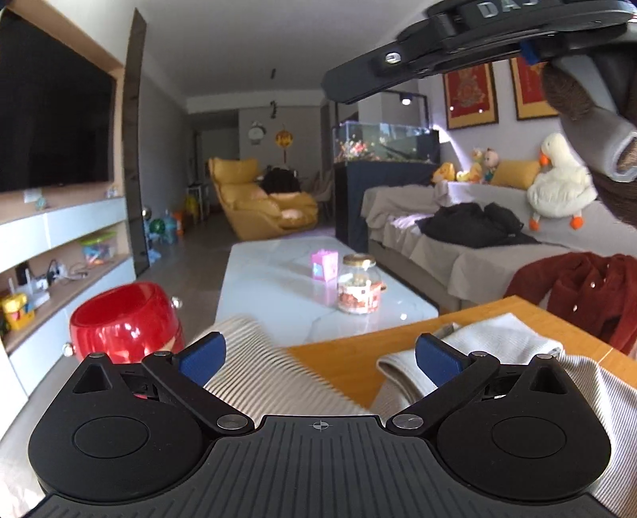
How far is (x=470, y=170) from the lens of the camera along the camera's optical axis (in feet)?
6.926

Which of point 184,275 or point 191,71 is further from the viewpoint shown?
point 191,71

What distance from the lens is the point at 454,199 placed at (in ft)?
7.114

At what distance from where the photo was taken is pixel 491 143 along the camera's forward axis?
1911mm

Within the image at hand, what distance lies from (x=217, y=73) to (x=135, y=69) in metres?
2.196

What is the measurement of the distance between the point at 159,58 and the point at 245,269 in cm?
366.8

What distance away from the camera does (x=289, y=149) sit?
5590 millimetres

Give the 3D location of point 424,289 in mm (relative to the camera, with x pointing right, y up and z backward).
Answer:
(623, -142, -1683)

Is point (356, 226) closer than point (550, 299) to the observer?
No

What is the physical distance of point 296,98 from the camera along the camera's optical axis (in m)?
5.162

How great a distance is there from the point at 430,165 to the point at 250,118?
13.589 ft

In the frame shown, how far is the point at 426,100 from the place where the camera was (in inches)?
102.75

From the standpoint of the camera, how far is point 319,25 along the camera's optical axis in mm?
2554

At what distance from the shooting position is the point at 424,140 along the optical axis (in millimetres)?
2584

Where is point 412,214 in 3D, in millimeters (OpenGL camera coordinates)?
(673, 358, -2063)

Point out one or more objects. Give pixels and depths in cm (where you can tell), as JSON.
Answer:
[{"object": "red jacket", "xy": [581, 295]}, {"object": "glass jar", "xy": [358, 289]}, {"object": "white coffee table", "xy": [275, 287], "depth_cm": 98.1}, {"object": "striped cream garment", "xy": [263, 370]}, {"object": "wooden table", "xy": [469, 318]}]

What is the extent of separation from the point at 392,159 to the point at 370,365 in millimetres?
2473

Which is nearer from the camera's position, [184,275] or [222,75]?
[184,275]
